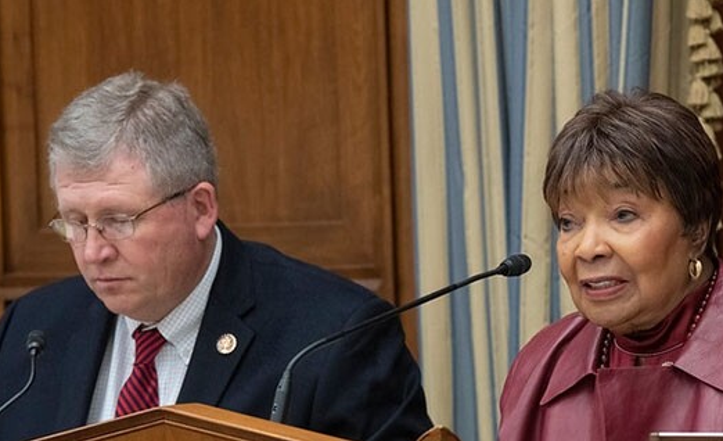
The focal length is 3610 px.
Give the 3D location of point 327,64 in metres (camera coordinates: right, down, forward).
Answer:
(-0.07, -0.34, 7.85)

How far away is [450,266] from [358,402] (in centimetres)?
194

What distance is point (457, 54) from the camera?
23.6 ft

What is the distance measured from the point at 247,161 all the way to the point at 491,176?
93 centimetres

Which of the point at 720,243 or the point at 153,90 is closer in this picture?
the point at 153,90

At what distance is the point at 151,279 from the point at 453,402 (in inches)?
73.7

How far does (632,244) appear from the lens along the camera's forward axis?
15.5ft

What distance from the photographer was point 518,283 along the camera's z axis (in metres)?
7.09

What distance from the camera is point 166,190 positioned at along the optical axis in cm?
559

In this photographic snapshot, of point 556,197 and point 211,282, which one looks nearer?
point 556,197

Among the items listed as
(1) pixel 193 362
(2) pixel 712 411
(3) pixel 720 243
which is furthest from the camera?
(3) pixel 720 243

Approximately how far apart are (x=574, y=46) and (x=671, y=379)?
2218 mm

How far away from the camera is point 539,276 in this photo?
7.03m

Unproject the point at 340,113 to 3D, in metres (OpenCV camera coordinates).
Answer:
(-0.05, -0.23, 7.84)

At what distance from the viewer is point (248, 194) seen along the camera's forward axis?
7.97 metres

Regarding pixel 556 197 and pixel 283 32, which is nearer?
pixel 556 197

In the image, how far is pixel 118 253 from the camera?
555 cm

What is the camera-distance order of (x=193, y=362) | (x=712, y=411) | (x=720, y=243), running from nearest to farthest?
1. (x=712, y=411)
2. (x=193, y=362)
3. (x=720, y=243)

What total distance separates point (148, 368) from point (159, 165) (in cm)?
33

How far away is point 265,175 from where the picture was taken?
26.1 feet

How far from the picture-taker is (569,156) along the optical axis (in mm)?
4794

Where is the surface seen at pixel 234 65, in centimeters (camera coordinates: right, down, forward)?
(-28, -34, 800)

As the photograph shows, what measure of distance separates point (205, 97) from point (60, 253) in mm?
536
